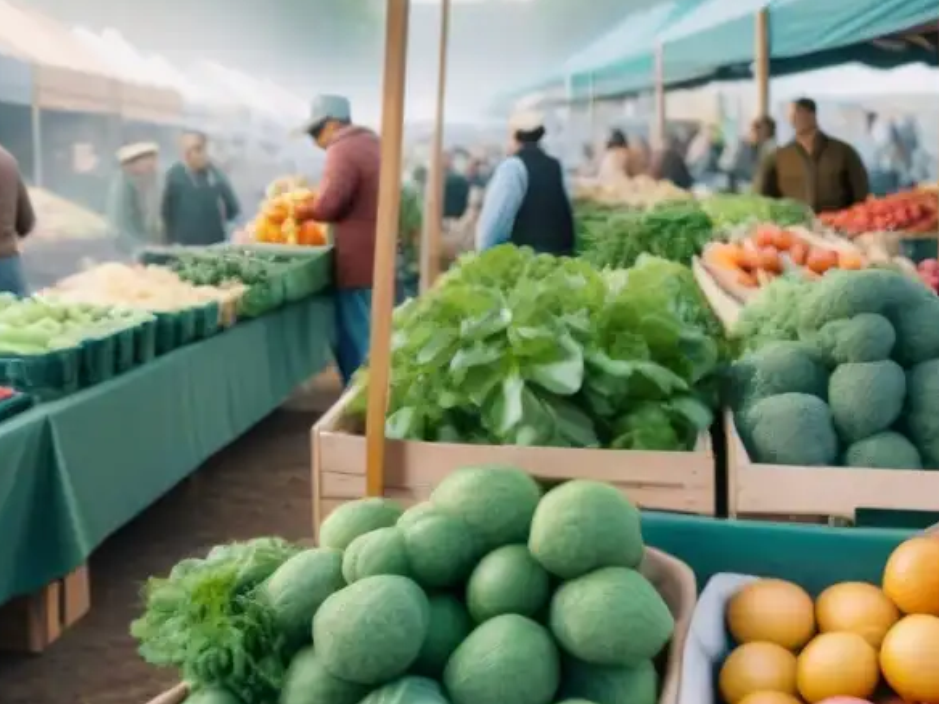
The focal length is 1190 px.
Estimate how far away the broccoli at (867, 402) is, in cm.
218.0
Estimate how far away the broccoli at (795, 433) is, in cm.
215.2
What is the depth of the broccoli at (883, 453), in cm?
212.7
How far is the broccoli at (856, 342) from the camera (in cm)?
226.2
